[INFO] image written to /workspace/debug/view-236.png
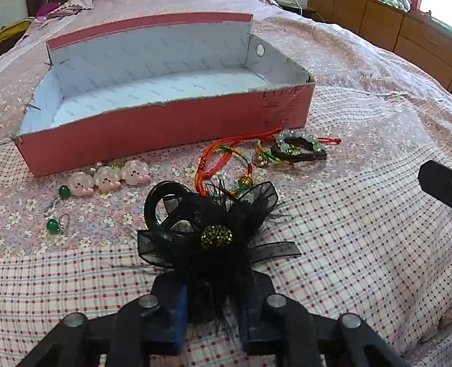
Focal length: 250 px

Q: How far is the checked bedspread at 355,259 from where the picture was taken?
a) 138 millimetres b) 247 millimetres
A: a
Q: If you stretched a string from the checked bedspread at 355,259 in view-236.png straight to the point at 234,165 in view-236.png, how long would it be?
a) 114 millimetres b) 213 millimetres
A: a
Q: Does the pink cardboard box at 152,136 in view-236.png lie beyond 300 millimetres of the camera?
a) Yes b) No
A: b
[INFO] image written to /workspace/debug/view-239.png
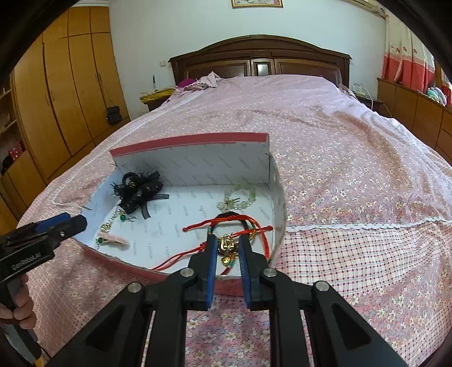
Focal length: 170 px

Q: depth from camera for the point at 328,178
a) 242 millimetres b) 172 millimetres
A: a
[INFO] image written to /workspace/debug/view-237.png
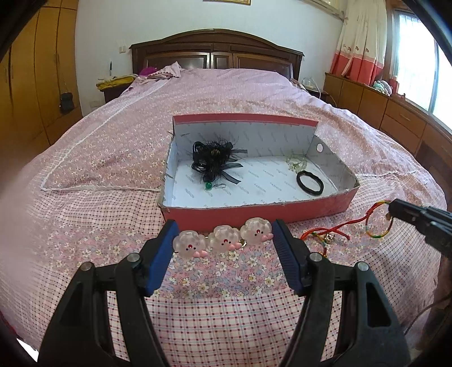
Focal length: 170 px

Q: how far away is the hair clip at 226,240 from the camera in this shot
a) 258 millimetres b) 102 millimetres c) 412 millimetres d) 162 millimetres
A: b
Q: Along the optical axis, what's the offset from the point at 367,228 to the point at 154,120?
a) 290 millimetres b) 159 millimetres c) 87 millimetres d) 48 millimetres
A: a
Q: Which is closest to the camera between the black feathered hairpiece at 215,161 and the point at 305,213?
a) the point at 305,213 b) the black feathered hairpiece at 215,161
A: a
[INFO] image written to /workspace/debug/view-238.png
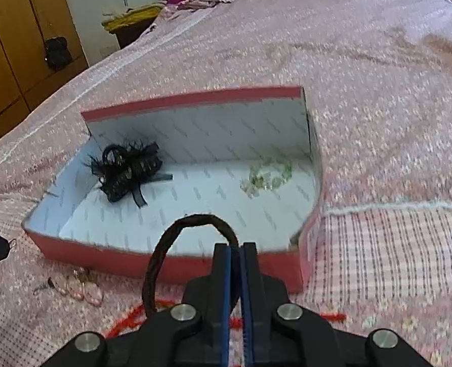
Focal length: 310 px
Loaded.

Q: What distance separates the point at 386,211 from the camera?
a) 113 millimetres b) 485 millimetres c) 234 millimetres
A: c
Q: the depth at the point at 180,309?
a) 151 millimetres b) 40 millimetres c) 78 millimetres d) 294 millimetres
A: c
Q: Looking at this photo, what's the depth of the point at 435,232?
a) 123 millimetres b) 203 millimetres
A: b
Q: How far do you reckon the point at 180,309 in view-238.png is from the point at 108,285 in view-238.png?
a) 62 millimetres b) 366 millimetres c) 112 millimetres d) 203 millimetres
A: d
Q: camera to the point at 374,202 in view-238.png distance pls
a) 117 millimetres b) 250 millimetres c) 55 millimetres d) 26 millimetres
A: b
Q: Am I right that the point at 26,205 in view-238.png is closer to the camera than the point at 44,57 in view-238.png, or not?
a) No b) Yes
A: b
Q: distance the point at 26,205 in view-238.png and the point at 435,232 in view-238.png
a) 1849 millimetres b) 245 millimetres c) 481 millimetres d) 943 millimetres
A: c
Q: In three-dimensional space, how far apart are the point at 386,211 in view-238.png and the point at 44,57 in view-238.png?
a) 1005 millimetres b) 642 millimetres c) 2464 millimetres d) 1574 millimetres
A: c
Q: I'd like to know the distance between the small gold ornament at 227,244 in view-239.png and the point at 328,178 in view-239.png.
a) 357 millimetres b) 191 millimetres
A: b
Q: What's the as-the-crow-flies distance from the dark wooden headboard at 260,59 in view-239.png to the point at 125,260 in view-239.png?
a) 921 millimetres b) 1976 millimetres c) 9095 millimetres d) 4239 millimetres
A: b
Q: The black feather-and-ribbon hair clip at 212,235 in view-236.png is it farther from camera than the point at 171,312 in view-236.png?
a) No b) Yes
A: b
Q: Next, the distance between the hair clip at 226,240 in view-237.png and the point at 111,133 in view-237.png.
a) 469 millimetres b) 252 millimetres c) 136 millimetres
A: a
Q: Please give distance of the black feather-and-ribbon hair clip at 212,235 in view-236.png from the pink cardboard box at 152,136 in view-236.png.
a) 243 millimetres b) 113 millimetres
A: b
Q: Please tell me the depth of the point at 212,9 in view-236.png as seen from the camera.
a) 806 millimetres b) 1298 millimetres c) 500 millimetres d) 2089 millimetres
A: a
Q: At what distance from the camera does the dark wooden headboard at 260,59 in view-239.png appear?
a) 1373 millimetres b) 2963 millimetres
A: a
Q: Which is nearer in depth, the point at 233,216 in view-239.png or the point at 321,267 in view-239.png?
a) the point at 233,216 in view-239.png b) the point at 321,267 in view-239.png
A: b
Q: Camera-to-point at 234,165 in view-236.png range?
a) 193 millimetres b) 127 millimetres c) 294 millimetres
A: a
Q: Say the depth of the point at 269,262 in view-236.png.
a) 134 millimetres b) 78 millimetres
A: a
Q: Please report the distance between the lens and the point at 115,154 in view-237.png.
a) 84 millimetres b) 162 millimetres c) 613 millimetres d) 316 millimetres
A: d
